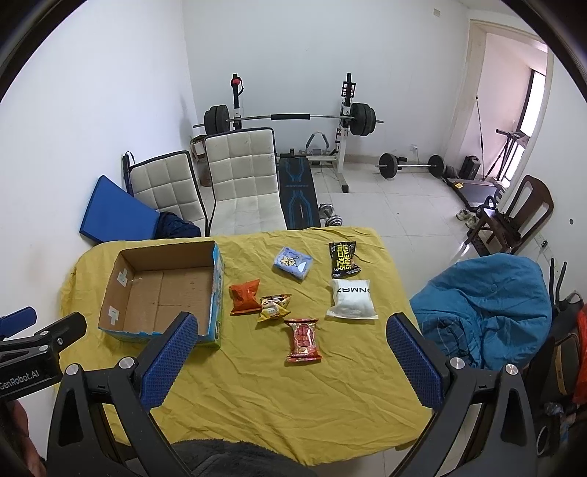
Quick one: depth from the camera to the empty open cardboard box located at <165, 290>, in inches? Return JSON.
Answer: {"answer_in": 22.5}
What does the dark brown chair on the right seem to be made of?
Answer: The chair seems to be made of wood.
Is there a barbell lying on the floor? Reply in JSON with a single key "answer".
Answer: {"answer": "yes"}
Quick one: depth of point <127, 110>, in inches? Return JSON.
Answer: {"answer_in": 32.4}
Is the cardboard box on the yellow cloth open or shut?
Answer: The cardboard box is open.
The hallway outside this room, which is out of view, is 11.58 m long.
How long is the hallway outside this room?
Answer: The hallway is 11.58 m long.
